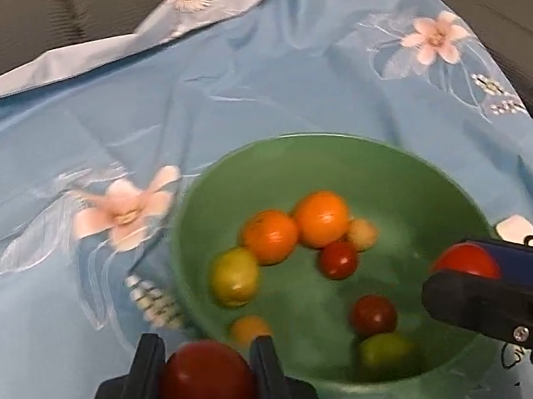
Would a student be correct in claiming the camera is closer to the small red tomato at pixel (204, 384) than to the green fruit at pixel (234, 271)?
Yes.
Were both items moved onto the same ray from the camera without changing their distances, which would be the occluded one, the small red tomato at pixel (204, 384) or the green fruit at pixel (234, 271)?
The green fruit.
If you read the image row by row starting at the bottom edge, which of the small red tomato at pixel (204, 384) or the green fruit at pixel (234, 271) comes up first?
The small red tomato.
